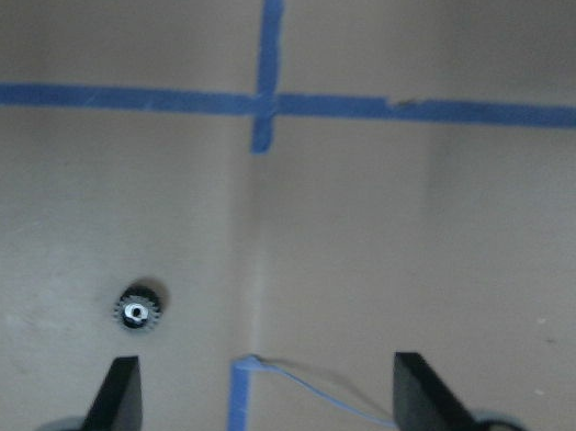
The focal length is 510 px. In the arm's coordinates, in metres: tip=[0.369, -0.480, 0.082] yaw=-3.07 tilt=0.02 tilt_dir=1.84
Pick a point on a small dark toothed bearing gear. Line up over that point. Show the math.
Small dark toothed bearing gear: pixel (138, 307)
Spot straight below the gripper: (251, 284)
Gap right in the picture: about -0.054 m
Gap up in the picture: about -0.009 m
Picture right, in the arm's axes = (cos(yaw), sin(yaw)) = (cos(-3.07), sin(-3.07)) = (-0.997, -0.072)
Picture up, in the arm's axes = (-sin(yaw), cos(yaw)) = (0.072, -0.997)
Move = gap right * picture right + gap up * picture up = -0.054 * (-0.997, -0.072) + (-0.009) * (0.072, -0.997) = (0.053, 0.013) m
Target = tip + move = (0.369, -0.480) + (0.053, 0.013) = (0.422, -0.467) m
Distance to move = sqrt(0.053^2 + 0.013^2) = 0.055 m
Lined up to begin with (within 0.02 m)? 0.055 >= 0.02, so no
